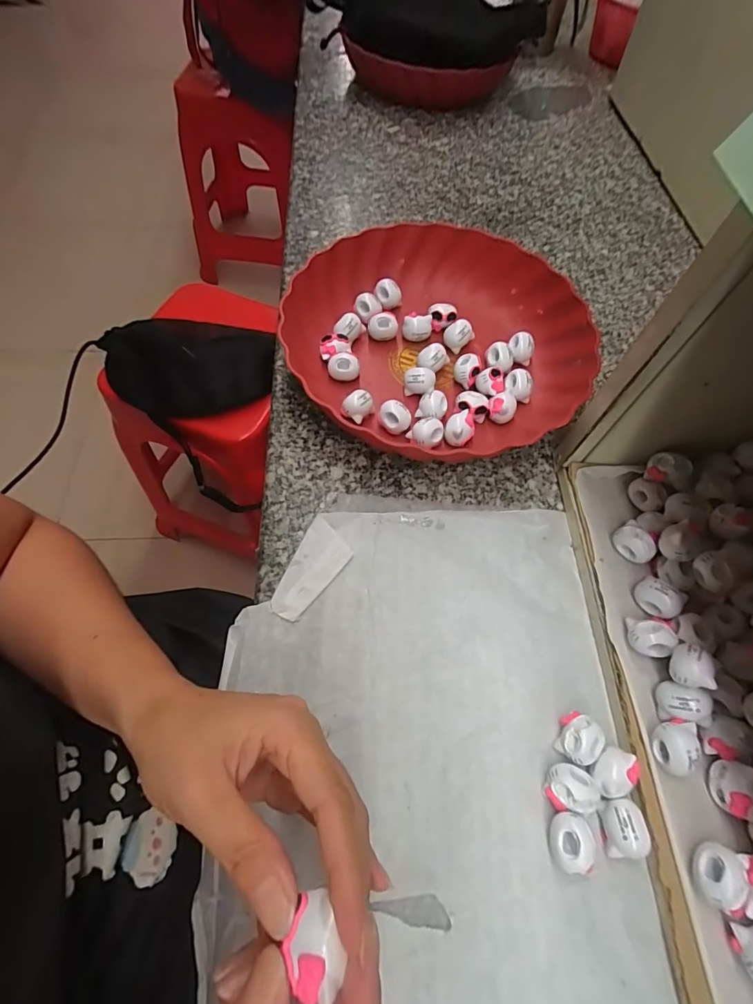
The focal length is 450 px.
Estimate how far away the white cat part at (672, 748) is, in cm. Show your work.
Edges: (676, 719), (676, 777)
Real size ≈ 3.0 cm
Size in pixels = 777 - 719 = 58 px
Distance = focal length * real size / size in pixels = 450 * 3.0 / 58 = 23.3 cm
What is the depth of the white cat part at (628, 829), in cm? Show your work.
Edges: (625, 798), (625, 859)
Real size ≈ 3.2 cm
Size in pixels = 859 - 798 = 61 px
Distance = focal length * real size / size in pixels = 450 * 3.2 / 61 = 23.6 cm
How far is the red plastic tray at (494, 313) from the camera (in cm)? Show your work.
Edges: (278, 339), (599, 339)
Real size ≈ 26.6 cm
Size in pixels = 599 - 278 = 321 px
Distance = focal length * real size / size in pixels = 450 * 26.6 / 321 = 37.3 cm
